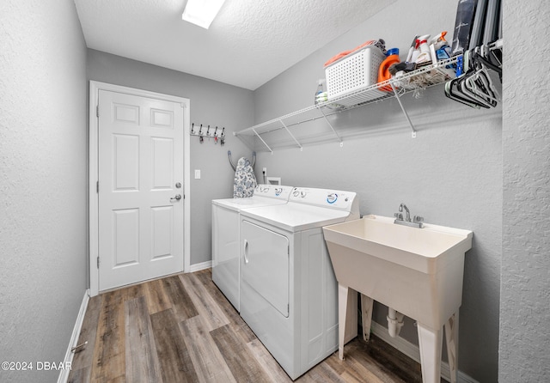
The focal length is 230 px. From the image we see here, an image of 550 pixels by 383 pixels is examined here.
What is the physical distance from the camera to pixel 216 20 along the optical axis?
1860 mm

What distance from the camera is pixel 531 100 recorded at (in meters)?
0.67

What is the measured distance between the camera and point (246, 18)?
1828 millimetres

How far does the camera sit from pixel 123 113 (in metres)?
2.42

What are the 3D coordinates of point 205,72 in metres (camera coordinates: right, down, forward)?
(-0.83, -1.43, 2.77)

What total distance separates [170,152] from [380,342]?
2.73m

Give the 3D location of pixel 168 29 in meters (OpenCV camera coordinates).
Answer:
(-0.91, -1.39, 1.97)

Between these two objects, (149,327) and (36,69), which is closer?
(36,69)

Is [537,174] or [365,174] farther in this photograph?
[365,174]

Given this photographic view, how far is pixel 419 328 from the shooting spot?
116cm

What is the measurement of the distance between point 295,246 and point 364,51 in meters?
1.31

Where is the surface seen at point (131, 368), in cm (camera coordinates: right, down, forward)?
(-90, 111, 143)

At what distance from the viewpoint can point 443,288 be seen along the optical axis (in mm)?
1087

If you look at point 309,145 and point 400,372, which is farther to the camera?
point 309,145

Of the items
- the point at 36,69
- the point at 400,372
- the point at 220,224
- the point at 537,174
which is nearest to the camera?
the point at 537,174

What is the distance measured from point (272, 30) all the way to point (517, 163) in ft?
6.47

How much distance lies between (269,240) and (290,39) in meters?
1.82

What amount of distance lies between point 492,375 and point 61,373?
2367mm

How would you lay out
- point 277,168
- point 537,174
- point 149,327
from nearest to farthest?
1. point 537,174
2. point 149,327
3. point 277,168

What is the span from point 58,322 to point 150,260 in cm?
140

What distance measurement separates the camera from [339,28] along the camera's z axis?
6.34 feet

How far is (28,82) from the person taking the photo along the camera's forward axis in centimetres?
89

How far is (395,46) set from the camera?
1622 mm
